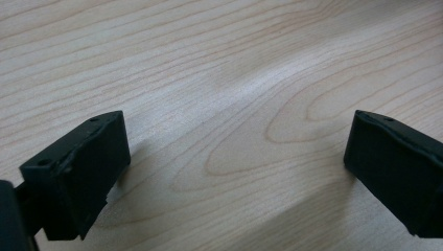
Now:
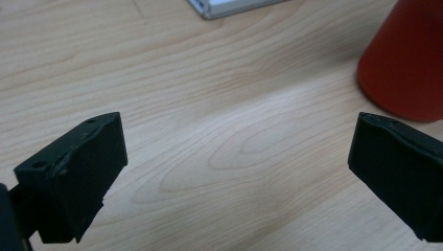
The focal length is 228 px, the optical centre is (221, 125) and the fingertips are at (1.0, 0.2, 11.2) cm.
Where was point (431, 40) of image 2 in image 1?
out of view
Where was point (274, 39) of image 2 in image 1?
out of view
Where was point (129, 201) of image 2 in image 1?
[166, 188]
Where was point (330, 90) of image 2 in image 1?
[417, 31]
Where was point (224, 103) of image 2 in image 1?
[275, 53]
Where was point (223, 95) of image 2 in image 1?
[273, 43]
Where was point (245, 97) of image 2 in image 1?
[302, 45]
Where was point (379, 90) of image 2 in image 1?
out of view
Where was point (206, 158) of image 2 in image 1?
[262, 128]
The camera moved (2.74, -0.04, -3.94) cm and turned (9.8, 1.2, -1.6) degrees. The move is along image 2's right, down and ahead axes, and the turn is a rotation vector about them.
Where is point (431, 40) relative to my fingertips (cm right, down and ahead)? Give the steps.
Match in image 1: out of view, so can't triangulate
Depth by eye ≈ 13.6 cm
Right of the camera ≈ 12.7 cm
Down from the camera ≈ -5.1 cm
From the fingertips = (right, down, depth) − fingertips = (12.7, -5.1, 13.6) − (1.0, 0.2, 11.2) = (11.7, -5.3, 2.4) cm
Would the fingertips close on that exact spot? no
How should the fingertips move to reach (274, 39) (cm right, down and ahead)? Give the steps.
Match in image 1: out of view, so can't triangulate
Depth by eye ≈ 22.0 cm
Right of the camera = (x − centre x) × depth ÷ focal length = (274 − 221) × 22.0 ÷ 228 = 5.1 cm
Down from the camera = (y − centre y) × depth ÷ focal length = (39 − 125) × 22.0 ÷ 228 = -8.3 cm
From the fingertips = (right, down, depth) − fingertips = (5.1, -8.3, 22.0) − (1.0, 0.2, 11.2) = (4.1, -8.5, 10.8) cm
Would the fingertips close on that exact spot? no
